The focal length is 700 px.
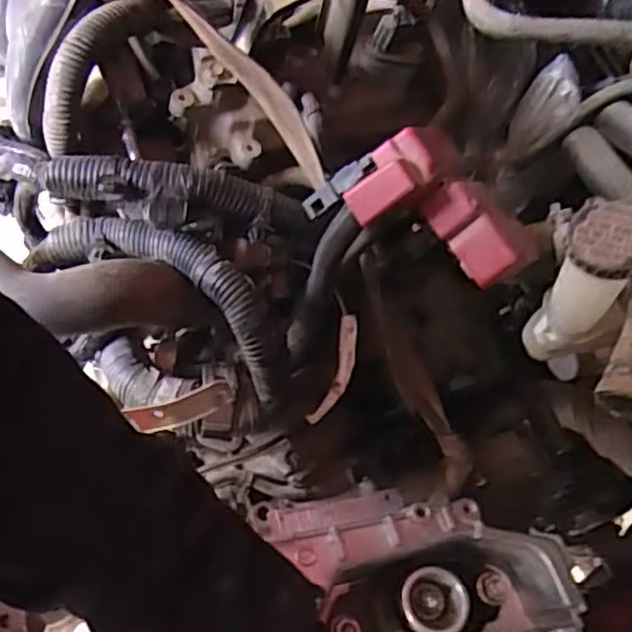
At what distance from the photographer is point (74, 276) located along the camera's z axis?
43.0 centimetres

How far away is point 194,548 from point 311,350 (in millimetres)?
215

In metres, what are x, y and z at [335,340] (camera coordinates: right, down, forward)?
(0.009, 0.018, 0.519)

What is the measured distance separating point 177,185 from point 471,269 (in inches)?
7.17

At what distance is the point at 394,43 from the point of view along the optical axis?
50.1cm

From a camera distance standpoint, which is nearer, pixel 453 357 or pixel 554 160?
pixel 554 160

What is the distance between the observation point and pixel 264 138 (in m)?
0.50

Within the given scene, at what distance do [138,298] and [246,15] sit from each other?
0.635ft

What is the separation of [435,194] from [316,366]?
0.15 metres

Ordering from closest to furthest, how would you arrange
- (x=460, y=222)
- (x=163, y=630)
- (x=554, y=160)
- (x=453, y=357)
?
(x=163, y=630) < (x=460, y=222) < (x=554, y=160) < (x=453, y=357)

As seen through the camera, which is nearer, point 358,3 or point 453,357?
point 358,3

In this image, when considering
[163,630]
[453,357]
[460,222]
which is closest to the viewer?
[163,630]

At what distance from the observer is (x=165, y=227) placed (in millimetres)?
449

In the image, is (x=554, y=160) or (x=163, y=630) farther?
(x=554, y=160)

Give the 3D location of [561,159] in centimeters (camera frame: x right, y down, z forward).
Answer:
(17.3, -11.5, 56.8)

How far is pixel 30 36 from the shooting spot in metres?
0.45

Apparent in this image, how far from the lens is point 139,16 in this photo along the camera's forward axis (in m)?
0.44

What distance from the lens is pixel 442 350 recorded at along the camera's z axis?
64.7cm

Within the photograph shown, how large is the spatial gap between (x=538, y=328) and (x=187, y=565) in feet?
0.86

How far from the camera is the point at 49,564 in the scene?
1.010ft

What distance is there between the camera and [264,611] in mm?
311

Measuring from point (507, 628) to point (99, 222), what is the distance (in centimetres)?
44.3

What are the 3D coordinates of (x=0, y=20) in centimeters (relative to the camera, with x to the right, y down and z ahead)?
(-23.4, -21.8, 48.4)
